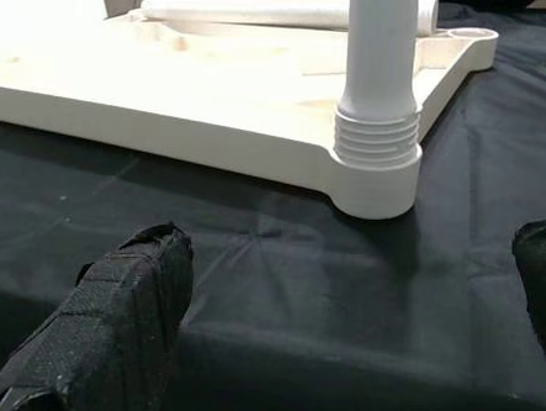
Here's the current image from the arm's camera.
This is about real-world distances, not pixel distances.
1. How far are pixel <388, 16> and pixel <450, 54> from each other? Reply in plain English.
About 0.311 metres apart.
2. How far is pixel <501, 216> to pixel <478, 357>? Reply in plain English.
~0.111 metres
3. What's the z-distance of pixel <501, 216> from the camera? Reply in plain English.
0.279 metres.
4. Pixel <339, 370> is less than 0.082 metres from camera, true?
no
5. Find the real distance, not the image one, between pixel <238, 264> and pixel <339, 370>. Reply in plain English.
Approximately 0.082 metres.
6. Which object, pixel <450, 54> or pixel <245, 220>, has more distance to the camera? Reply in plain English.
Looks like pixel <450, 54>.
